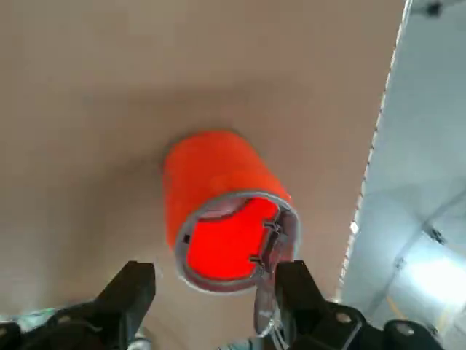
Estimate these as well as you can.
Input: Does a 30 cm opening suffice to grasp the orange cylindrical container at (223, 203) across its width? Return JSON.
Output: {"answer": true}
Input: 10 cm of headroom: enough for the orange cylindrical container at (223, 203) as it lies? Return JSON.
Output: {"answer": false}
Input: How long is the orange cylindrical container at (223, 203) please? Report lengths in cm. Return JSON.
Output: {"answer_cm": 24.4}
